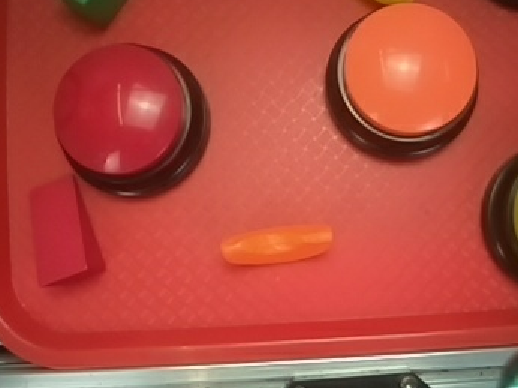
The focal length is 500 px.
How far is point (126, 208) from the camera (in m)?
0.283
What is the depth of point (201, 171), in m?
0.285
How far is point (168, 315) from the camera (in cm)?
28.5
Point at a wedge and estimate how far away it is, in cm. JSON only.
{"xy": [68, 235], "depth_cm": 26.8}
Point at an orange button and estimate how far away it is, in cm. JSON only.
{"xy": [404, 72], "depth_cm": 25.3}
